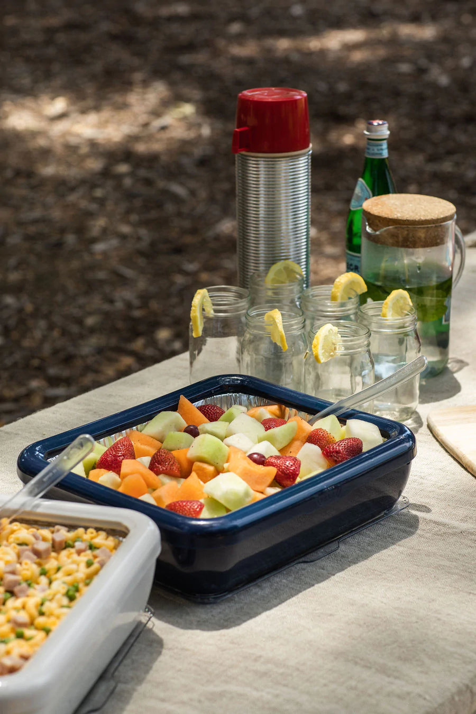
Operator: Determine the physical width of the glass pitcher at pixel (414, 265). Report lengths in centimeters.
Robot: 13.4 centimeters
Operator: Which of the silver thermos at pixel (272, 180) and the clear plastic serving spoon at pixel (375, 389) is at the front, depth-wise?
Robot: the clear plastic serving spoon
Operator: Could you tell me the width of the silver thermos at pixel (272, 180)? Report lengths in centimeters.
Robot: 9.4 centimeters
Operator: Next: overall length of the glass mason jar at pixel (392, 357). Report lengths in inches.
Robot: 5.8 inches
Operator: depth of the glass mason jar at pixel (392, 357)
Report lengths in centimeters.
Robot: 168.1 centimeters
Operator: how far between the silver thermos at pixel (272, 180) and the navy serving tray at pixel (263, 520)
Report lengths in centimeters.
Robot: 57.8 centimeters
